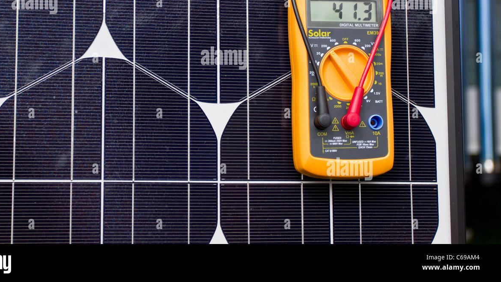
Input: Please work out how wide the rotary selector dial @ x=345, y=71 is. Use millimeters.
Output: Something like 44 mm.
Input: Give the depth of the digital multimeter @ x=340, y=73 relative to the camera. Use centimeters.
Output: Looks like 55.4 cm.
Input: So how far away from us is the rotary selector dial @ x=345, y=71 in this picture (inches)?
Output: Maybe 21.7 in.
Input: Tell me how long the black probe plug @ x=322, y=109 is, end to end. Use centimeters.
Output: close to 3.5 cm
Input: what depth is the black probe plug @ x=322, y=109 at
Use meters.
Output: 0.541 m.
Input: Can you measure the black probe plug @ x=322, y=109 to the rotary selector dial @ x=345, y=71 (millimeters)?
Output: Roughly 37 mm.
